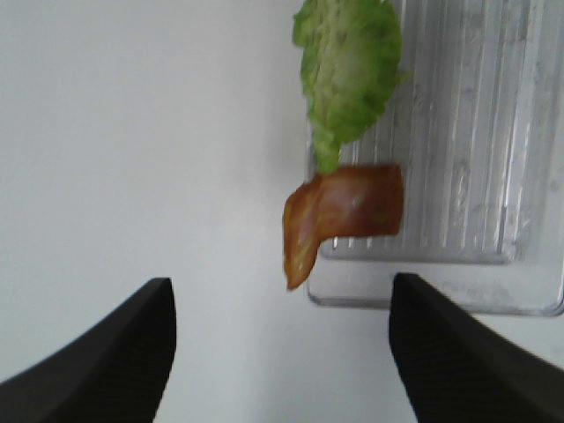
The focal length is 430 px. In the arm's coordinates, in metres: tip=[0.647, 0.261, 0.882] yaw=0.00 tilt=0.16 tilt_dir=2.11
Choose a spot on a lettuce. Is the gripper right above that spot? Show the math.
Lettuce: at (348, 71)
Where the gripper would land: (290, 230)
Offset right in the picture ≈ 0.028 m
Offset up in the picture ≈ 0.069 m
Picture right, in the arm's axes = (cos(yaw), sin(yaw)) = (cos(0.00), sin(0.00)) = (1.000, 0.000)
Picture up, in the arm's axes = (-sin(yaw), cos(yaw)) = (0.000, 1.000)
Move = offset right × picture right + offset up × picture up = 0.028 × (1.000, 0.000) + 0.069 × (0.000, 1.000) = (0.028, 0.069) m
Goal = tip + move = (0.647, 0.261) + (0.028, 0.069) = (0.675, 0.330) m
Length of the move = √(0.028² + 0.069²) = 0.074 m
Lined up (within 0.02 m)? 0.074 ≥ 0.02, so no
